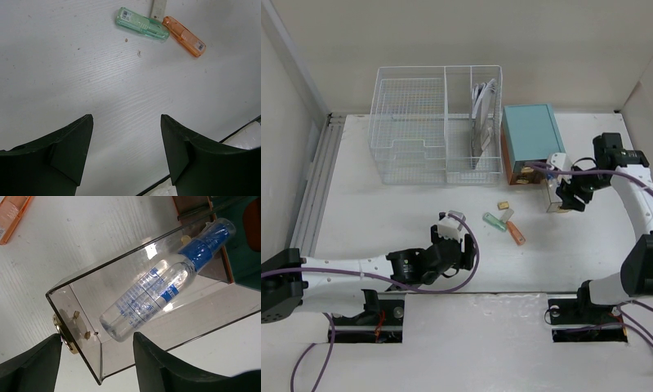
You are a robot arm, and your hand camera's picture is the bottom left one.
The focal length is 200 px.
### What's the blue cap at 197,253's width? No need to be exact.
About 19 millimetres.

### From this vantage point, how far off is the blue cap at 197,253? No need to be exact.
Somewhere near 158 millimetres.

